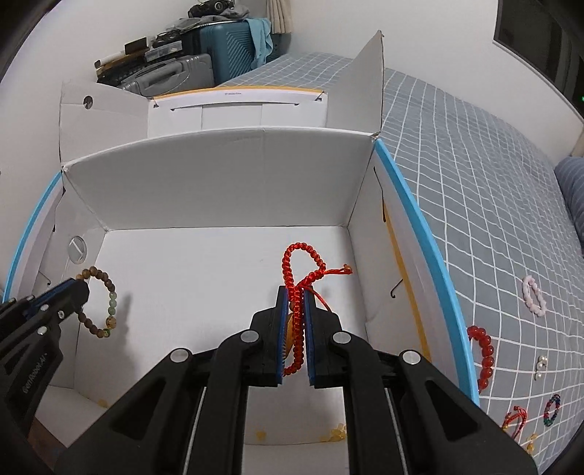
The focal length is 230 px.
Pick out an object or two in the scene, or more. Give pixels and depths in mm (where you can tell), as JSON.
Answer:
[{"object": "red bead bracelet", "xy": [483, 351]}, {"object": "pink bead bracelet", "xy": [533, 296]}, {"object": "red braided cord bracelet", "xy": [299, 270]}, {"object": "checked bed", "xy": [474, 183], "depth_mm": 367}]

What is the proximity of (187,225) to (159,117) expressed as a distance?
26.3cm

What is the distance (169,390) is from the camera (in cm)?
4.5

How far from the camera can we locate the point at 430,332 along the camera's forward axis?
0.319 feet

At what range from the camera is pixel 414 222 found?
118 millimetres

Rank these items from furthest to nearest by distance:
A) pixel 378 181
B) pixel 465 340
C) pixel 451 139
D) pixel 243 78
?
pixel 243 78
pixel 451 139
pixel 378 181
pixel 465 340

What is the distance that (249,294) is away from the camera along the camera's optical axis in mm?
204

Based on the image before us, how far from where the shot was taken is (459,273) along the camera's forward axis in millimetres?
224

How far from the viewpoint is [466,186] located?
0.35 meters

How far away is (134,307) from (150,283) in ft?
0.11

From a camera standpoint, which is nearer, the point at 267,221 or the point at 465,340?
the point at 465,340

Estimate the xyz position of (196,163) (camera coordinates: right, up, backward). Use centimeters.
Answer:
(-8.9, 6.5, -17.5)

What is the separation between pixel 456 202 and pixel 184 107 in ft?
1.67

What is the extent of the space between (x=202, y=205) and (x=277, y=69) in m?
0.80

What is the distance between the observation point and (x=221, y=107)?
1.096 feet

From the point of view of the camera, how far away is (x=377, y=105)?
160 mm

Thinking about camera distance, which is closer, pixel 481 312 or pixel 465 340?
pixel 465 340

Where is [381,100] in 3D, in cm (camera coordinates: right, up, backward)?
(6.9, 11.5, -15.3)
